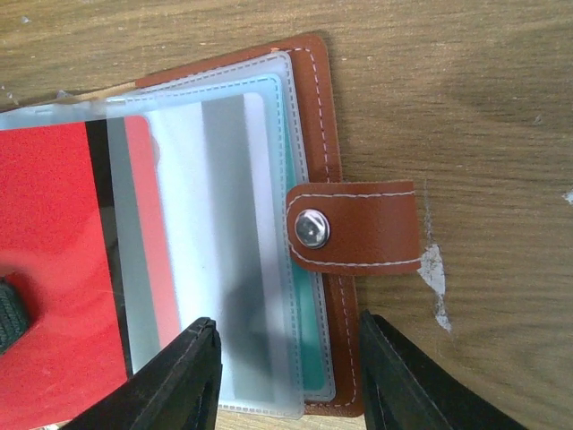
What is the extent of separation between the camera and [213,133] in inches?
3.61

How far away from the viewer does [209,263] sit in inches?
3.78

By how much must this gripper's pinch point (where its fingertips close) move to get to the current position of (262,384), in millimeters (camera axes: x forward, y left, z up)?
(1, 7, -14)

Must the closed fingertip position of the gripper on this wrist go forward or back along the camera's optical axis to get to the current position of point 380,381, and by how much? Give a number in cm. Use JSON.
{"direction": "back", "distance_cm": 1.8}

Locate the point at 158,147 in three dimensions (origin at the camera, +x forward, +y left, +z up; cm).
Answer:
(9.7, 3.6, 1.9)

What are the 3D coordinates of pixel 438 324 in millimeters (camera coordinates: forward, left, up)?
(92, -40, -28)

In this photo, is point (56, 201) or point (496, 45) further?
point (56, 201)

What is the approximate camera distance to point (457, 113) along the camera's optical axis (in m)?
0.085

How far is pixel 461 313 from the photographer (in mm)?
90

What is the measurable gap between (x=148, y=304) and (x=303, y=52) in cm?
8.3

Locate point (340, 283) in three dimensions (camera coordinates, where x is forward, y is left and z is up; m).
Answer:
(0.091, -0.014, -0.017)

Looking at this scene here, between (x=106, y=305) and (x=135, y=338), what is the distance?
0.045 feet

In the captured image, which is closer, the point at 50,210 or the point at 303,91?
the point at 303,91

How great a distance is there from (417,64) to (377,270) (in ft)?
0.170

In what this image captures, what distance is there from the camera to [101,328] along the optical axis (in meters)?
0.110

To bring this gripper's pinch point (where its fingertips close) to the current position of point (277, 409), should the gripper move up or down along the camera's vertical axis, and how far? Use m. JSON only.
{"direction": "down", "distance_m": 0.021}

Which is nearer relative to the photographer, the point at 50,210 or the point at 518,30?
the point at 518,30

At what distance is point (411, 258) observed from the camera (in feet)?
0.268

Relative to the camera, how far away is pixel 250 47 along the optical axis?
0.317 feet

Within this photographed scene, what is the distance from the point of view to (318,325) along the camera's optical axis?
93mm

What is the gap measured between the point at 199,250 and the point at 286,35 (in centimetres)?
6.3

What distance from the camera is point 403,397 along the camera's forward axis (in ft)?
0.211

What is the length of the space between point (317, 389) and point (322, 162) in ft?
0.201

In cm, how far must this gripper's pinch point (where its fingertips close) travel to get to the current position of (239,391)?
2.3

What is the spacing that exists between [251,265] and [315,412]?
4.6cm
